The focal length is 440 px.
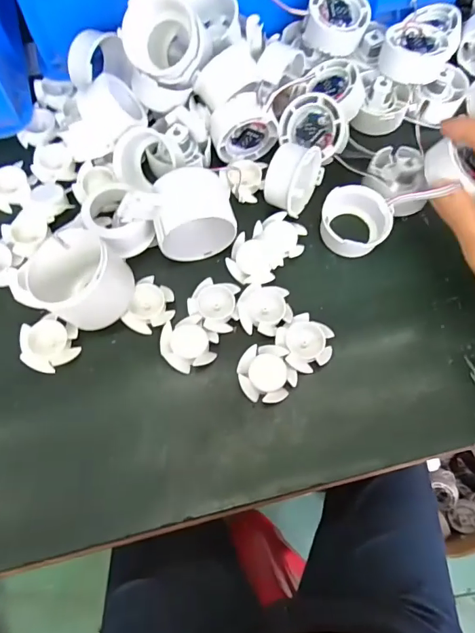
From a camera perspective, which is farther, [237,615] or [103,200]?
[237,615]

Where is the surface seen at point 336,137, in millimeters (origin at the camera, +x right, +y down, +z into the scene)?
(80, -144, 356)

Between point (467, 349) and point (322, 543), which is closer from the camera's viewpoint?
point (467, 349)

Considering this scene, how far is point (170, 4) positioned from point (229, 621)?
545mm

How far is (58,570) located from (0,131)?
0.895 m

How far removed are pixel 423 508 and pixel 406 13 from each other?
1.717 feet

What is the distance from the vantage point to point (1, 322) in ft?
1.048

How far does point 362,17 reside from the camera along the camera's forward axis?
382mm

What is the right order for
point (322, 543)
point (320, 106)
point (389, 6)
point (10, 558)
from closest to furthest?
point (10, 558) < point (320, 106) < point (389, 6) < point (322, 543)

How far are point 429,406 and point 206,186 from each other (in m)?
0.228

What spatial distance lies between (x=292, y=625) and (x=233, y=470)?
25.2cm

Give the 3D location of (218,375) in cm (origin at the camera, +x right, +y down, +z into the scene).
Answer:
(-1.3, 4.2, 31.8)

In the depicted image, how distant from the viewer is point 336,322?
1.096ft

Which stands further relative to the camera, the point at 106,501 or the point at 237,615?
the point at 237,615

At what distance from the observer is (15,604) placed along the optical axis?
0.866 metres

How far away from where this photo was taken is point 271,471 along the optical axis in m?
0.300

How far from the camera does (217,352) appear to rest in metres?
0.324

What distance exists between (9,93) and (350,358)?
35.3cm

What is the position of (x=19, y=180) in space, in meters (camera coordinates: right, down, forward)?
(-0.184, -0.115, 0.373)

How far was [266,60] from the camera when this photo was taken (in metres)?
0.361

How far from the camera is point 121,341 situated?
0.329m

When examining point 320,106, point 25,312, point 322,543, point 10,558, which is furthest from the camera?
point 322,543

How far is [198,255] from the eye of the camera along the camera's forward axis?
35.2 cm
